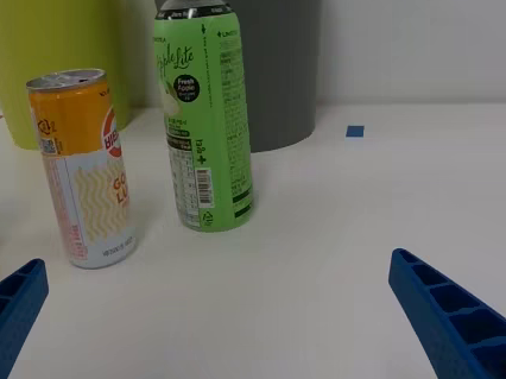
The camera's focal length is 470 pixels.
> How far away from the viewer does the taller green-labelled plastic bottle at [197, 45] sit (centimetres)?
31.1 cm.
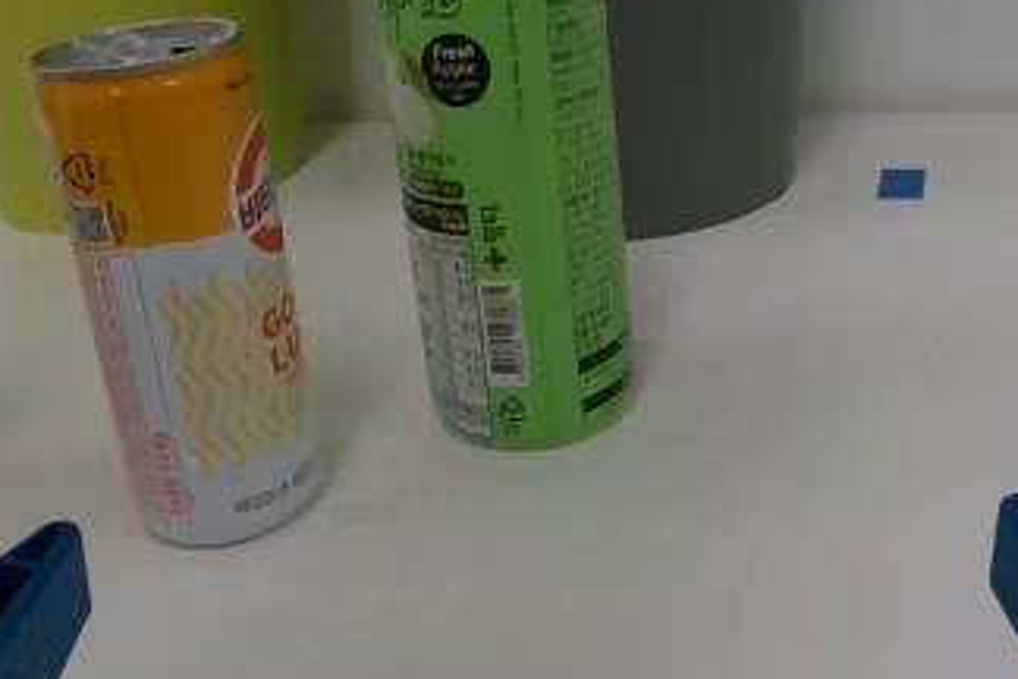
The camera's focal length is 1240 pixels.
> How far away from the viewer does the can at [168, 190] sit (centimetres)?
29.5 cm.
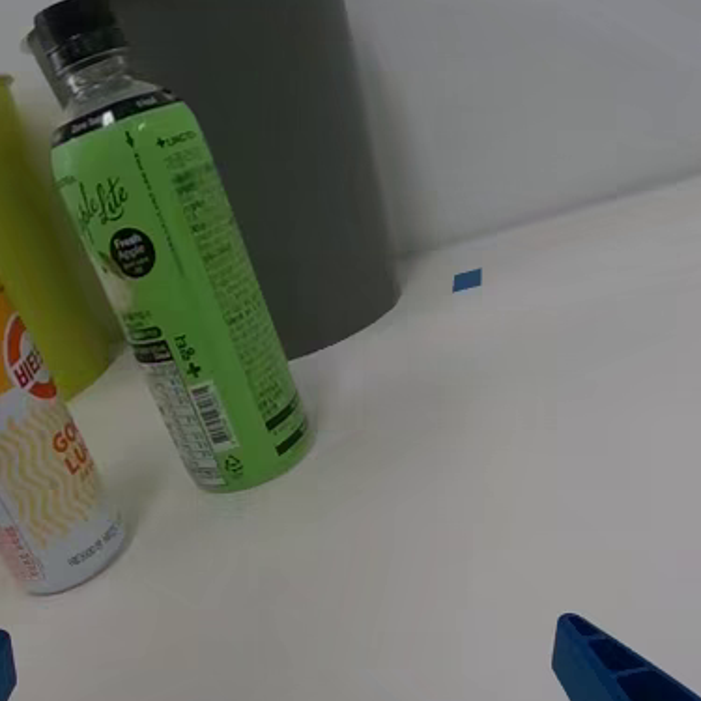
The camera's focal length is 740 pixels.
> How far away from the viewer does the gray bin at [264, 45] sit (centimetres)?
39.4 cm.
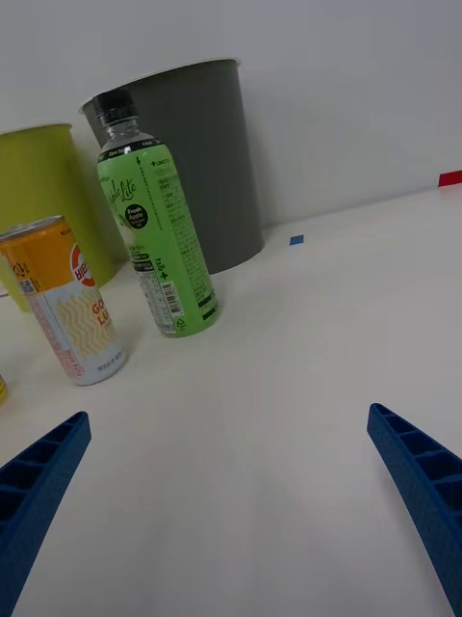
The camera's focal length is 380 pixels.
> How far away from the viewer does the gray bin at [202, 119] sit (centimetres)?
41.4 cm.
